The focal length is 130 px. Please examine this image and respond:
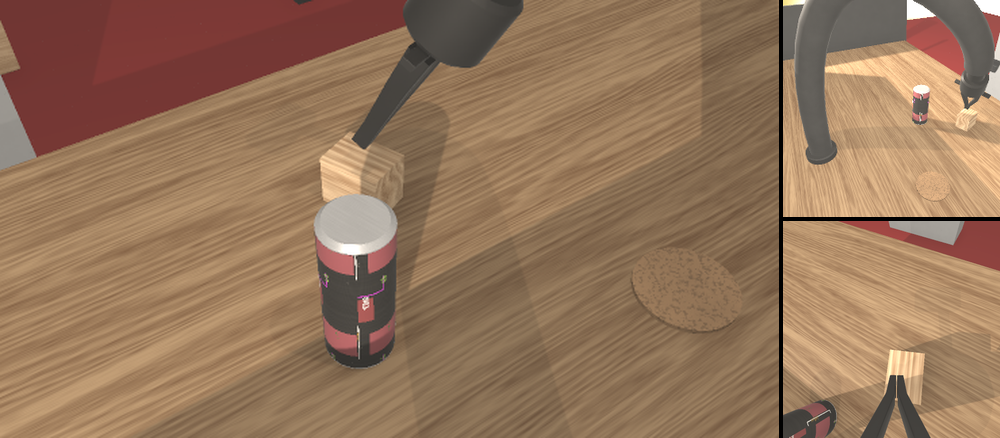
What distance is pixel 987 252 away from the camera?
1092 millimetres

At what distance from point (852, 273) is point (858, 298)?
0.062 meters

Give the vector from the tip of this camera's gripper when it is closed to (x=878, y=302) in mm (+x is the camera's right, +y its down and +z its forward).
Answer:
(-29, -104, 108)

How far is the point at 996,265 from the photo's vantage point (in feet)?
3.433

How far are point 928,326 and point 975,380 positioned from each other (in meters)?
0.104

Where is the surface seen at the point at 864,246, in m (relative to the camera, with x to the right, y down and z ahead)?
(-0.059, -0.180, 0.281)

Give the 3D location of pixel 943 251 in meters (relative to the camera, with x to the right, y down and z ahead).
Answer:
(0.496, -0.735, 1.184)

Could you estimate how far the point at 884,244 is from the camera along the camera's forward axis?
27.1cm

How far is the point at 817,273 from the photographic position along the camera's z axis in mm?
291

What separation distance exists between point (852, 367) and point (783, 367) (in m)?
0.141

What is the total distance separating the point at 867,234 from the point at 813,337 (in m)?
0.249

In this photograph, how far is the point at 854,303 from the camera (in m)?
0.252

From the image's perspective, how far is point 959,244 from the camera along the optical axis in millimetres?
1168

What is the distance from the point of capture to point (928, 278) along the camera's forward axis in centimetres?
23.2

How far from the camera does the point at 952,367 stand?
0.189 metres

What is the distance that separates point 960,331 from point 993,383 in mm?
85

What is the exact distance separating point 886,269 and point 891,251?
0.043 metres

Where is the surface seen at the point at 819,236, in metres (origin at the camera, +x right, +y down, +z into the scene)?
(-0.173, -0.225, 0.317)

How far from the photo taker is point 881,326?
229mm
